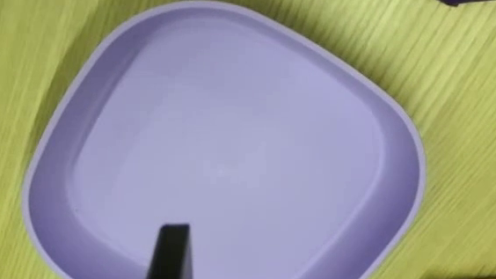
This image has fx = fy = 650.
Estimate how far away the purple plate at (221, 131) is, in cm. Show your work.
True span: about 18.4 cm
Edge pixels: (67, 92), (374, 267)
Apparent span = sqrt((374 - 67)^2 + (267 - 92)^2) = 353 px
Depth = focal length * true span / apparent span = 650 * 18.4 / 353 = 33.9 cm
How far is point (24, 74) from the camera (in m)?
0.324
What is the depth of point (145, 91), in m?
0.328
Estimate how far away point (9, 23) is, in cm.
31.1
